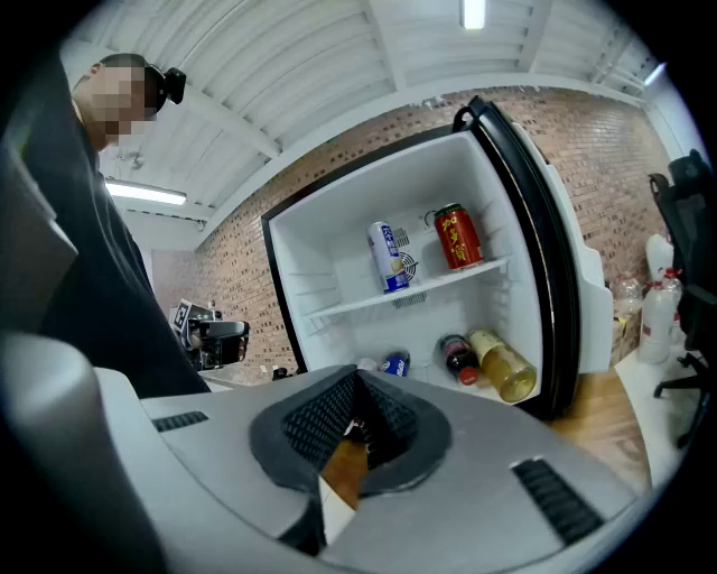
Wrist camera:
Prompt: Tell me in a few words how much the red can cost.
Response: Can't tell from the photo.

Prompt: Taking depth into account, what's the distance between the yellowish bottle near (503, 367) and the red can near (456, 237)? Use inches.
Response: 9.9 inches.

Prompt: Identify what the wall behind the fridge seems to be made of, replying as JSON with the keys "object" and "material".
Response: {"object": "wall", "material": "brick"}

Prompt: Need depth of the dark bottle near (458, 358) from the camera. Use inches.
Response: 12.5 inches.

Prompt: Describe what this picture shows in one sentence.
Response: A gripper faces an open fridge holding a few cans and bottles, while a person in dark clothing stands to the left in a room with a brick wall and a white ceiling.

